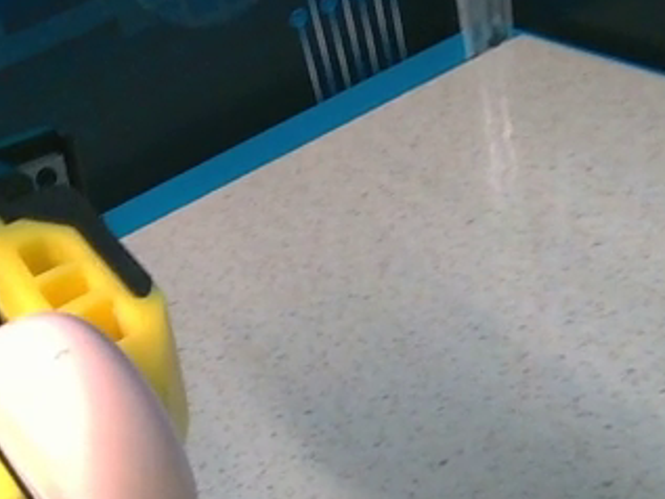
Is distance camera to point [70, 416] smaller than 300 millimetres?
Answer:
yes
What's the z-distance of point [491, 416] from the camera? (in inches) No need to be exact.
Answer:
20 inches
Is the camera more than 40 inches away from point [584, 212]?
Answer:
no
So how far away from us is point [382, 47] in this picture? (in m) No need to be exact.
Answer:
0.92 metres
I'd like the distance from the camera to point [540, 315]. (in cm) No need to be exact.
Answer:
56 centimetres
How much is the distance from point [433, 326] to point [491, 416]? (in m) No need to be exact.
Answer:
0.09 metres
